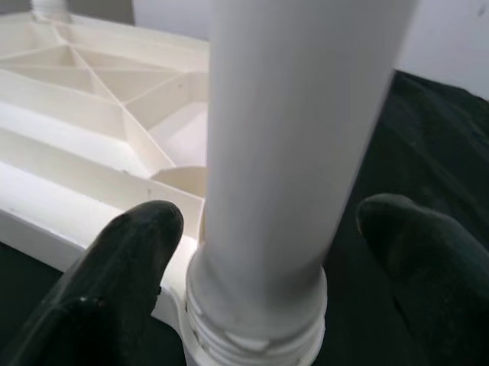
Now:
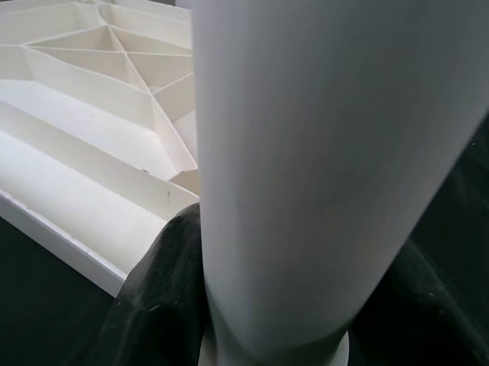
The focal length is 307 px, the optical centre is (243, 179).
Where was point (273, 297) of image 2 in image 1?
[280, 216]
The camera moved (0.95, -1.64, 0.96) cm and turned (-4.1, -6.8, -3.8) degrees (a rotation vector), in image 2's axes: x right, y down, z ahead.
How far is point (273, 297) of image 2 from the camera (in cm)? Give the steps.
Match in image 1: (280, 216)
Lens distortion: small
Without the rotation = (280, 216) rotated by (4.1, 6.8, 3.8) degrees = (315, 198)
Disparity in y = 198 − 297 = -99 px
Pixels from centre = 198 − 179 = 19 px
Depth = (focal length × move down − pixels from centre × move ahead) ÷ disparity = (307 × (-1.64) − 19 × 0.96) ÷ (-99) = (-503.48 − 18.24) ÷ (-99) = -521.72 ÷ (-99) = 5.3 cm
